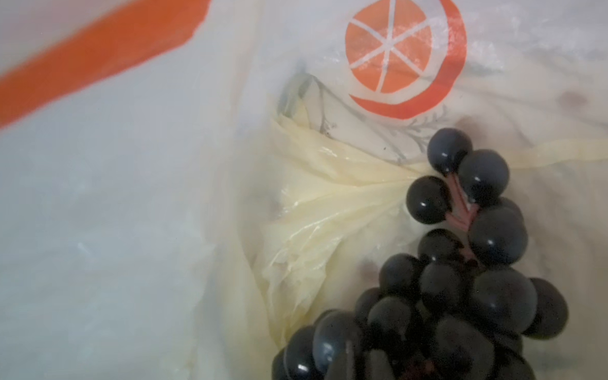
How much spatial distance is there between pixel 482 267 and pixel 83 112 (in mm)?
281

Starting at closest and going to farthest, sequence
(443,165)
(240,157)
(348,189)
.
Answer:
1. (443,165)
2. (348,189)
3. (240,157)

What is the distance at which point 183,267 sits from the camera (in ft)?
0.657

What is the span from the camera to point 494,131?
138mm

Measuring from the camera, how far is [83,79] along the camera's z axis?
28.5 cm

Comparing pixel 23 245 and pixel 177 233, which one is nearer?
pixel 177 233

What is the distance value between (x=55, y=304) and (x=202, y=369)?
0.114 meters

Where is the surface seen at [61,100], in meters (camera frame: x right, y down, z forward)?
(-0.177, -0.064, 0.290)

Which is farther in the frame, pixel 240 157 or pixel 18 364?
pixel 18 364

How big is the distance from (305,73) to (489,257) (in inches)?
5.33

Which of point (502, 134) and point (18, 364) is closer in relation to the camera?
point (502, 134)

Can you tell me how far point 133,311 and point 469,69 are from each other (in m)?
0.211

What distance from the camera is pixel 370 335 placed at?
0.106 meters

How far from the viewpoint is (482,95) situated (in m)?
0.145

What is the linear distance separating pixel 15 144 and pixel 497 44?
34.3 cm

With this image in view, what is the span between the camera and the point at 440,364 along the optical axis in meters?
0.094

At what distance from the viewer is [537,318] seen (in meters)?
0.098

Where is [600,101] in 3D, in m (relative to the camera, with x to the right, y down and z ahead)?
(0.120, -0.034, 0.121)

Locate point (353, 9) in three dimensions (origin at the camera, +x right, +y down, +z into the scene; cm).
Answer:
(2.9, -9.6, 19.1)

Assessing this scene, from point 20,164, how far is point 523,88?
1.108 feet

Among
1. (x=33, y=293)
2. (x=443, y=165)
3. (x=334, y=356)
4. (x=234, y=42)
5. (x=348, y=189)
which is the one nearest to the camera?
(x=334, y=356)

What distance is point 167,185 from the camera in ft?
0.721

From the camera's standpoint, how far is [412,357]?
0.334 feet
